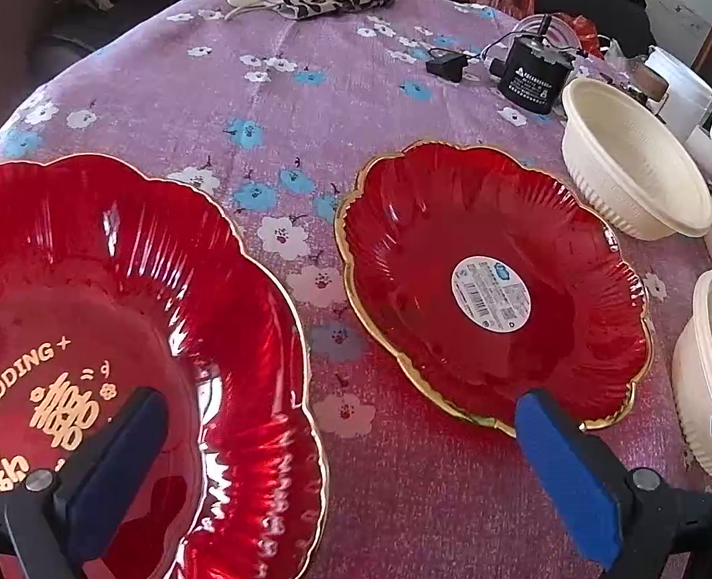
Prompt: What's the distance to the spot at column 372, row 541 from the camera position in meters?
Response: 0.122

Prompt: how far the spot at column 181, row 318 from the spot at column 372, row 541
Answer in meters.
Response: 0.104

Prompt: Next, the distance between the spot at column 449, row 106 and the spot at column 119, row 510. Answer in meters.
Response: 0.320

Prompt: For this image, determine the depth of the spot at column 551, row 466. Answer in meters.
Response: 0.088

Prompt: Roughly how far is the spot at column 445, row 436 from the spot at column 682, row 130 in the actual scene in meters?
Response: 0.407

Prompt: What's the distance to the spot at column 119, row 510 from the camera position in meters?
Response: 0.074

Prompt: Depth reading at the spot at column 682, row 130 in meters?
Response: 0.304

